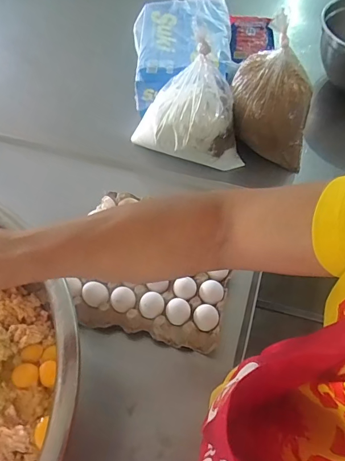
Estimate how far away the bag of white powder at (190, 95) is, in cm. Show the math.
Endpoints: (199, 26), (199, 164)
Actual size ≈ 30.6 cm
Size in the image = 164 − 26 = 138 px
Focal length ≈ 370 px
Distance = focal length × actual size / size in the image = 370 × 30.6 / 138 = 82.0 cm
